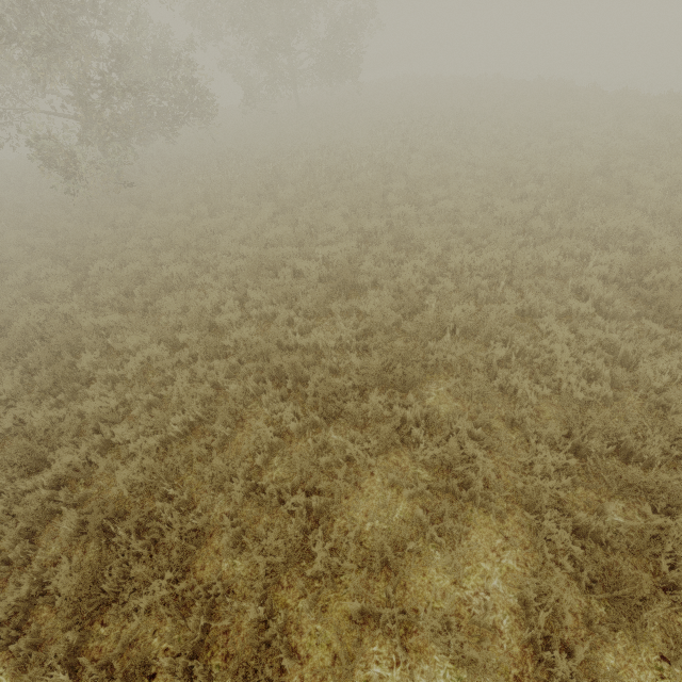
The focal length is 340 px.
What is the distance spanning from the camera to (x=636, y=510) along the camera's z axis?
3.89 metres

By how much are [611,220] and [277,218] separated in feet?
29.0

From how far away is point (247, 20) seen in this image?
18609 mm

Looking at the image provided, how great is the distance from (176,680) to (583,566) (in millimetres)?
4087

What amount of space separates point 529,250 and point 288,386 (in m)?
6.05

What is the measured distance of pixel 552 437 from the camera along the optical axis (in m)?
4.45

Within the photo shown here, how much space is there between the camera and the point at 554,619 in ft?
9.98

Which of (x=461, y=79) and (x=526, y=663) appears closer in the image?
(x=526, y=663)

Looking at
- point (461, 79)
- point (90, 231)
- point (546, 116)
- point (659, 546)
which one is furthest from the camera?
point (461, 79)

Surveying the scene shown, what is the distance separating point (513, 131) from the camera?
1359 cm

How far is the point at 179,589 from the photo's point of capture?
12.9ft

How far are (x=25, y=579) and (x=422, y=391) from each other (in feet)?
17.9

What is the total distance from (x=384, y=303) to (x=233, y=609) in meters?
5.21

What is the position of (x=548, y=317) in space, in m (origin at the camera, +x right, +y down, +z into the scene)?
(3.66, -0.42, 6.02)

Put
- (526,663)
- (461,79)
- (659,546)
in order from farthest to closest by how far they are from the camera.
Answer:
1. (461,79)
2. (659,546)
3. (526,663)

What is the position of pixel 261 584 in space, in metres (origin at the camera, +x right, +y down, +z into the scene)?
(-0.82, 2.50, 3.51)

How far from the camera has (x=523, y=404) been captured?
4871 millimetres

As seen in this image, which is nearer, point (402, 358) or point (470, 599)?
point (470, 599)

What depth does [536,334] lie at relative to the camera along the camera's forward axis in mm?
5742

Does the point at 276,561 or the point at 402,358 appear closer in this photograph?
the point at 276,561

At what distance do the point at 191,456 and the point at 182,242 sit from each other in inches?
280

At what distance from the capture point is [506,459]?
14.8 ft
